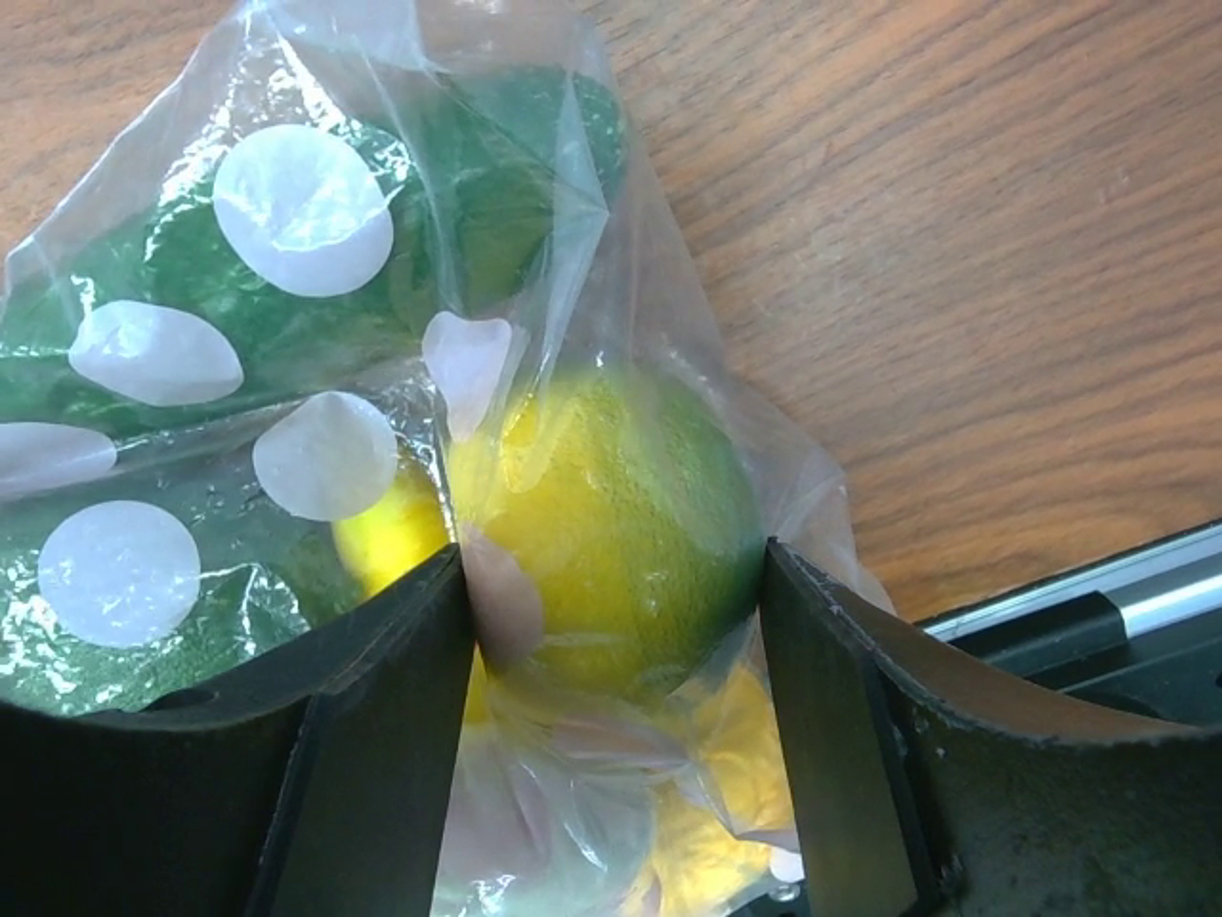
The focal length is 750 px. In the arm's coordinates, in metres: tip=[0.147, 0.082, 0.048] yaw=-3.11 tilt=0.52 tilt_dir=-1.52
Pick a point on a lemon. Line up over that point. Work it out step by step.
Lemon: at (608, 478)
Spot straight below the gripper: (619, 560)
Gap right in the picture ≈ -0.001 m
Gap up in the picture ≈ 0.024 m
Picture right, in the arm's axes = (cos(yaw), sin(yaw)) = (cos(-3.11), sin(-3.11)) = (-1.000, -0.032)
Picture up, in the arm's axes = (-sin(yaw), cos(yaw)) = (0.032, -1.000)
Move = gap right × picture right + gap up × picture up = -0.001 × (-1.000, -0.032) + 0.024 × (0.032, -1.000) = (0.002, -0.024) m
New position = tip + move = (0.147, 0.082) + (0.002, -0.024) = (0.149, 0.058) m
Length of the move = √(0.002² + (-0.024)²) = 0.024 m
Lined up to begin with (within 0.02 m)? 0.024 ≥ 0.02, so no
